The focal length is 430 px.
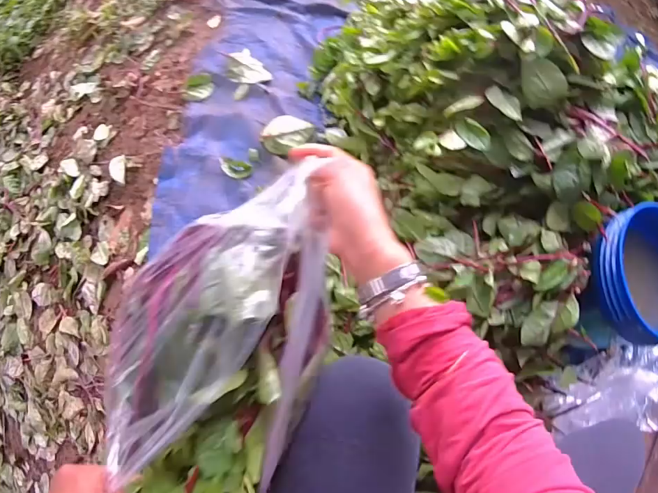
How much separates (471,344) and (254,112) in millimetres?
799

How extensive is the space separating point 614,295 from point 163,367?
29.91 inches

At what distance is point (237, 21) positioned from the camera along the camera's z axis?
1.085m

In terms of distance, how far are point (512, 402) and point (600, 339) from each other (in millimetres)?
621

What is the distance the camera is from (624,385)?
791mm

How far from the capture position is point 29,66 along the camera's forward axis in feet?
4.057

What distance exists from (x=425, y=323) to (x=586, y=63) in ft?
2.253

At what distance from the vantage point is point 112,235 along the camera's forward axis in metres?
0.950

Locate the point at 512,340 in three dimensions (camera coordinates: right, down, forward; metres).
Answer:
(0.321, 0.173, 0.703)

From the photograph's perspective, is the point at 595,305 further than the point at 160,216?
No

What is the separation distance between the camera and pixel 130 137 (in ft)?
3.344

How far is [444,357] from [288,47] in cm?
98.8

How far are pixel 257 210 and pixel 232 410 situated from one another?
0.193 meters

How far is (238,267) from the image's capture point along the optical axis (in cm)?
36.5

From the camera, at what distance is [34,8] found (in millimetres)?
1289

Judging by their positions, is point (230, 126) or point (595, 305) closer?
point (595, 305)

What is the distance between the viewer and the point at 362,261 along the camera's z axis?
363 mm

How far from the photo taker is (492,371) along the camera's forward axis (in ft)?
1.013

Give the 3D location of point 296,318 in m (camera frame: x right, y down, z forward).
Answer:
(-0.030, 0.065, 0.382)

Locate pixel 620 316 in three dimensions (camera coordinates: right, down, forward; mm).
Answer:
(552, 151, 679)
